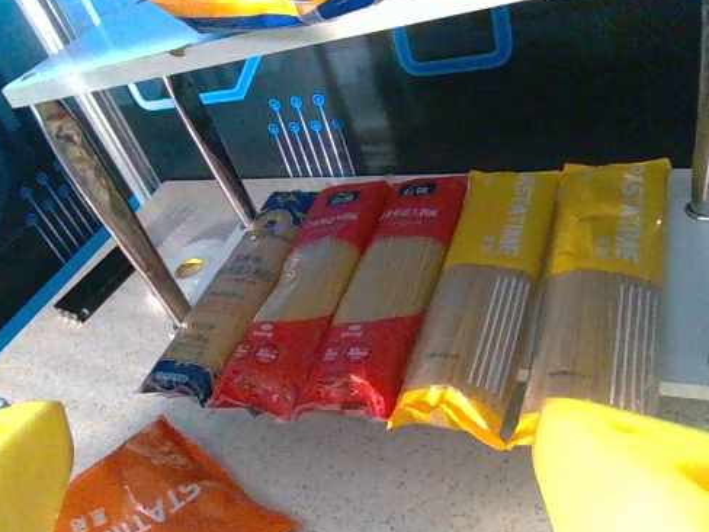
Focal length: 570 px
> How far apart sideways are the gripper tips and the orange bag located at (x=156, y=502), and in what direction? Use a full sentence.
To line the gripper up with the orange bag located at (x=156, y=502), it needs to move 11.7 centimetres left.
> How far is the orange bag located at (x=156, y=502) displaced vertically from the end effector's aim, in the end effector frame? Use a full sentence.
For the arm to point straight at the orange bag located at (x=156, y=502), its up/down shift in the gripper's own frame is 35.0 centimetres down.
> Compute the distance between the fingertips and the red bag located at (x=366, y=346). Use a full sentence.
The gap from the gripper tips to the red bag located at (x=366, y=346) is around 35.0 centimetres.
> How far into the scene is the orange bag located at (x=156, y=502), counting from the camera? Use a full sentence.
The orange bag located at (x=156, y=502) sits 47.3 centimetres from the camera.
